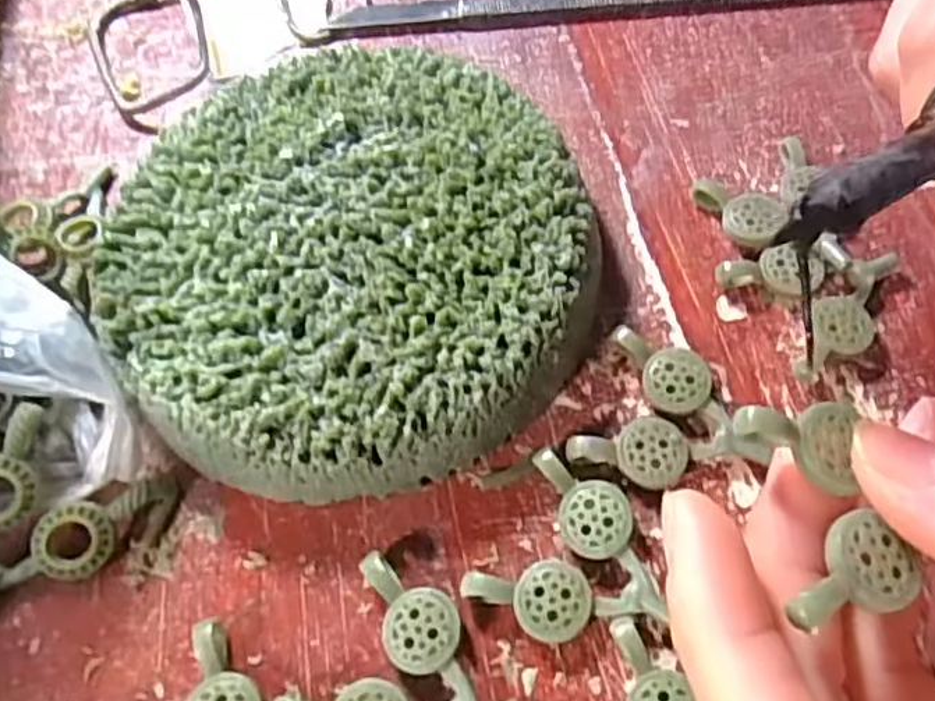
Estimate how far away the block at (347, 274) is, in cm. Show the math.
Edges: (89, 274), (603, 274)
True size ~ 11.2 cm
Size in the image = 603 - 89 = 514 px
Focal length ~ 800 px
Distance = focal length * true size / size in the image = 800 * 11.2 / 514 = 17.4 cm
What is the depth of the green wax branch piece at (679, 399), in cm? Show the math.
Edges: (565, 457), (792, 429)
True size ~ 4.7 cm
Size in the image = sqrt((792 - 565)**2 + (457 - 429)**2) = 229 px
Distance = focal length * true size / size in the image = 800 * 4.7 / 229 = 16.4 cm
